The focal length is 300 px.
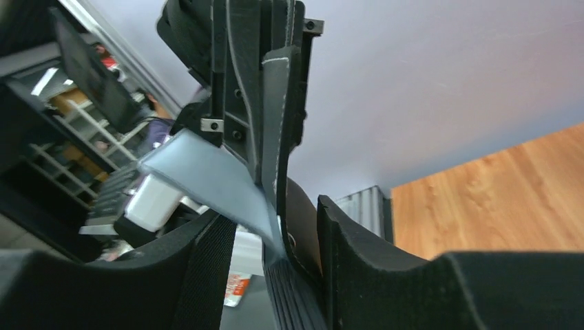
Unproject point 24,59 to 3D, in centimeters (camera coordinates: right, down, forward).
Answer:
(-333.7, -131.0, 369.9)

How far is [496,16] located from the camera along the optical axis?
0.488 meters

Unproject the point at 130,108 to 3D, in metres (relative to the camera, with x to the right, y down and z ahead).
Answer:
(-0.310, -0.108, 0.576)

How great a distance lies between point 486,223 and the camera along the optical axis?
19.40 inches

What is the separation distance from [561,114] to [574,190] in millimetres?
183

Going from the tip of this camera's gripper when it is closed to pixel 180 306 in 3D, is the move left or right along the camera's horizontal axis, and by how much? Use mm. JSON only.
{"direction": "left", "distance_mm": 21}

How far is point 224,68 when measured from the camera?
18.9 centimetres

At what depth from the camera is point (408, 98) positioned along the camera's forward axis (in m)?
0.599

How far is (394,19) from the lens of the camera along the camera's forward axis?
52.3 cm

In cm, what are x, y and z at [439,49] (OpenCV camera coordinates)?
(27.3, -20.8, 53.5)

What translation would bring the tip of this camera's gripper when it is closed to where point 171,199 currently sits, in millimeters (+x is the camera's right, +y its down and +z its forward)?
(-154, 29, 252)

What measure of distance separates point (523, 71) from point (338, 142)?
0.366 metres

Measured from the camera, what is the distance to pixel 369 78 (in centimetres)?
59.3

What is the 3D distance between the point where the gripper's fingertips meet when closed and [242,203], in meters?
0.025

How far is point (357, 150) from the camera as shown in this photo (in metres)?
0.695

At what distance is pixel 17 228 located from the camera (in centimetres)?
318.7

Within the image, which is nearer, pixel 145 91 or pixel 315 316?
pixel 315 316

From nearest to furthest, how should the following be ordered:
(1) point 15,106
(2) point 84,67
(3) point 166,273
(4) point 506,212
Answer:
(3) point 166,273, (4) point 506,212, (2) point 84,67, (1) point 15,106

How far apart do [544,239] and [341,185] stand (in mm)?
418

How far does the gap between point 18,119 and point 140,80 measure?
4406mm

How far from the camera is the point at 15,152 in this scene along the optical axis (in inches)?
156.22

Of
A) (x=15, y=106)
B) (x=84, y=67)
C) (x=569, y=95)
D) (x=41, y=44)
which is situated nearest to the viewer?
(x=569, y=95)

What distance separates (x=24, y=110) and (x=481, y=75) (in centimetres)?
486.5

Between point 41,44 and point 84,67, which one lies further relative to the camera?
point 41,44

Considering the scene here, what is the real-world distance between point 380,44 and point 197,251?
56.3 centimetres

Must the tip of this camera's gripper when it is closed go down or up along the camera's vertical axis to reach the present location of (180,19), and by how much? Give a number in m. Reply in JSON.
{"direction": "up", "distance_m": 0.144}

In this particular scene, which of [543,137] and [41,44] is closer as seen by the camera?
[543,137]
